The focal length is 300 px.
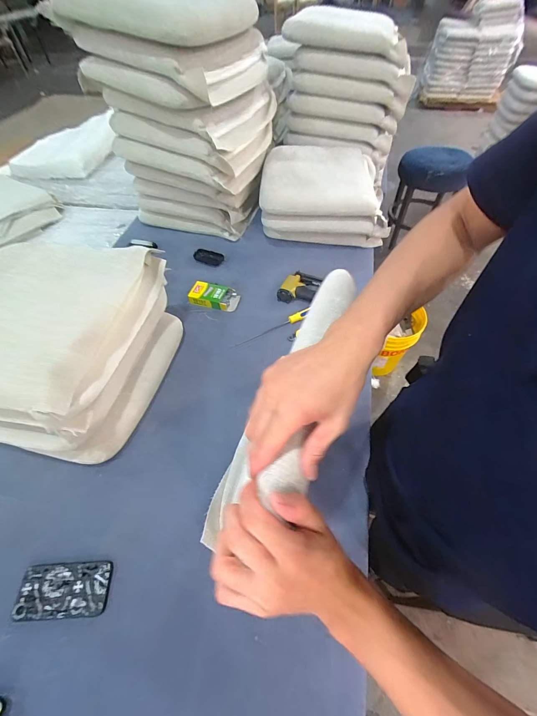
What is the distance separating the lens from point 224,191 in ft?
3.296

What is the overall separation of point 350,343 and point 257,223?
1.067 m

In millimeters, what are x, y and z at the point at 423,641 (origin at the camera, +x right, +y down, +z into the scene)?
(131, 241, 252)

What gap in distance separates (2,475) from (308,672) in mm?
728

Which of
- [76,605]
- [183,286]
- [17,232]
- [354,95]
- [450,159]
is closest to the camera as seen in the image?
[76,605]

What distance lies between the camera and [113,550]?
573 millimetres

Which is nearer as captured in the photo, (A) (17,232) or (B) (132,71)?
(B) (132,71)

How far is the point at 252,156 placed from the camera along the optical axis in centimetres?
111.5

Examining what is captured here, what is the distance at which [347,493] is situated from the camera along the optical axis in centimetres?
63.1

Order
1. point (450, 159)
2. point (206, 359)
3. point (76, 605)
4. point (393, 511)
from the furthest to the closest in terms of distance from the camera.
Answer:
point (450, 159)
point (206, 359)
point (76, 605)
point (393, 511)

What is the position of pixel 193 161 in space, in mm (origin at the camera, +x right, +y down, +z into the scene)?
(-238, -629, 950)

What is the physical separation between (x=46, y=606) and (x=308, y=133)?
1711 millimetres

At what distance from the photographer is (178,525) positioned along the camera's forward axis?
595 mm

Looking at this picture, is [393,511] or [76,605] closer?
[393,511]

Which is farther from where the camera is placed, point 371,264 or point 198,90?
point 371,264

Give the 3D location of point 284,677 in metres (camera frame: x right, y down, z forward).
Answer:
(0.026, 0.522, 0.486)

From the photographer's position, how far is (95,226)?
1567 mm

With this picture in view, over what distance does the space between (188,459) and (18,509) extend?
14.14 inches

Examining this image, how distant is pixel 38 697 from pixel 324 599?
22.22 inches

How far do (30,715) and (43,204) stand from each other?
2.022m

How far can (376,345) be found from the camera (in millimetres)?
280

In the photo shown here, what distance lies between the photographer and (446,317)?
64.0cm

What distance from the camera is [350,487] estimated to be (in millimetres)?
636
